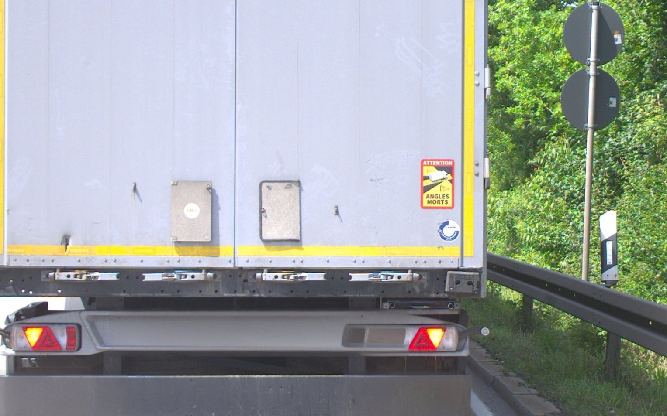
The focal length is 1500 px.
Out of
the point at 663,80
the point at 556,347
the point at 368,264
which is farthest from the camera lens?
the point at 663,80

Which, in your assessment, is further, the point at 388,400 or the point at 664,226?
the point at 664,226

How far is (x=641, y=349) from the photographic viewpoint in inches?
433

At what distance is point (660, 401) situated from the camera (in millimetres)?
10089

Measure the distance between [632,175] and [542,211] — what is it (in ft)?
22.0

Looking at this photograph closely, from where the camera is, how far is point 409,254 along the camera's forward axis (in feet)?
24.6

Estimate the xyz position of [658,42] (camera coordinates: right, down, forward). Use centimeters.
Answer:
(453, -230, 2079)

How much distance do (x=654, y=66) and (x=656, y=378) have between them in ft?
38.2

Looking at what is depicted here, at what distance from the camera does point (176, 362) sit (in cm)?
837

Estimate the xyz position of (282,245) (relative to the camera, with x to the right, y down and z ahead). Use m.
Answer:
(-0.26, 0.19, 7.73)

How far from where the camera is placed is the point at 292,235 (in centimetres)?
778

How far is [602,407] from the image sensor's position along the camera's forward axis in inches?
384

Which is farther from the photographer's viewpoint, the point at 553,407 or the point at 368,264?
the point at 553,407

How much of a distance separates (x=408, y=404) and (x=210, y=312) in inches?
169

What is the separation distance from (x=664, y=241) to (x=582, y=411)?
861 centimetres

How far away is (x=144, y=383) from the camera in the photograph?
26.6 feet

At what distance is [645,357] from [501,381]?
1192 mm

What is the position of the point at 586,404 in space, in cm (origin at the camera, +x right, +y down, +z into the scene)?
(169, 131, 1000)

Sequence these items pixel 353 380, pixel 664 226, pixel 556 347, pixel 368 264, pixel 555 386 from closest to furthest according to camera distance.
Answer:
pixel 368 264 → pixel 353 380 → pixel 555 386 → pixel 556 347 → pixel 664 226

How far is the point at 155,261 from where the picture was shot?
7454 millimetres

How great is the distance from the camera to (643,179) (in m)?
21.2

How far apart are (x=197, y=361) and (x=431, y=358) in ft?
4.66

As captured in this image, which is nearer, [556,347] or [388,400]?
[388,400]
